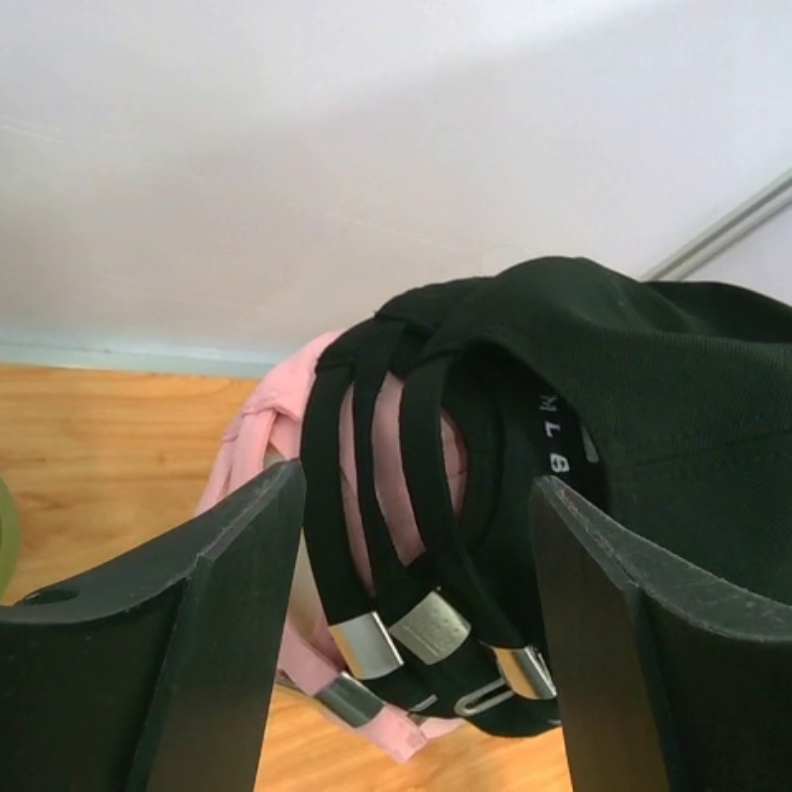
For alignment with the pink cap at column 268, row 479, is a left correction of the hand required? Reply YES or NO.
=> YES
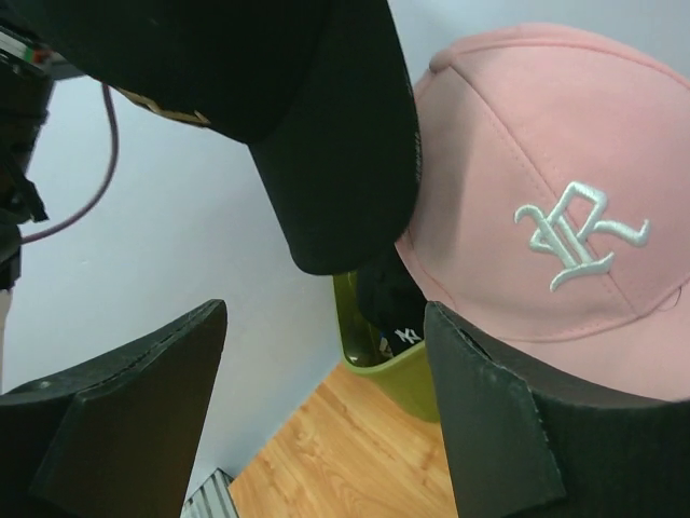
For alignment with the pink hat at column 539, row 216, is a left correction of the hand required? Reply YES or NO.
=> NO
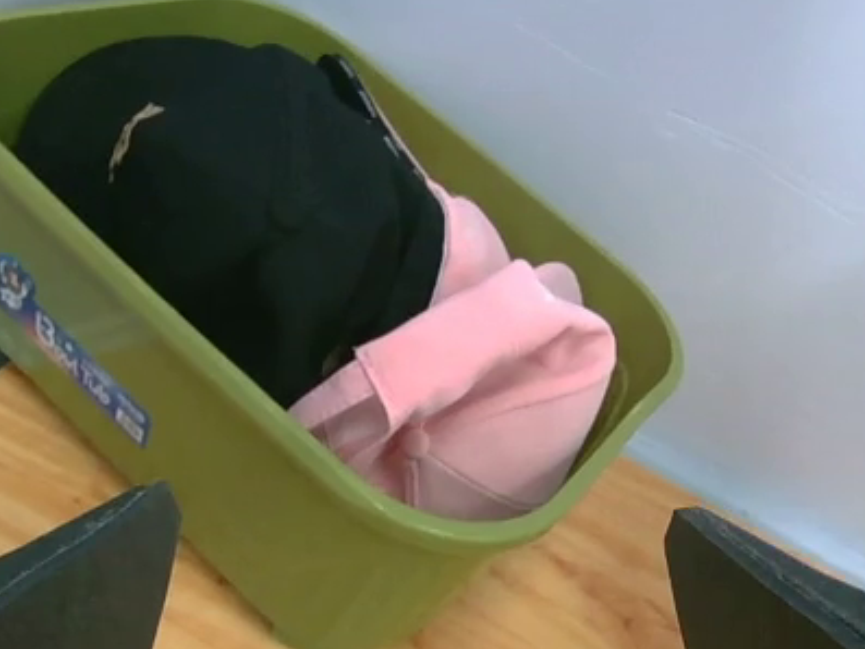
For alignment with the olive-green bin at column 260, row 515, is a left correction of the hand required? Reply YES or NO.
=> YES
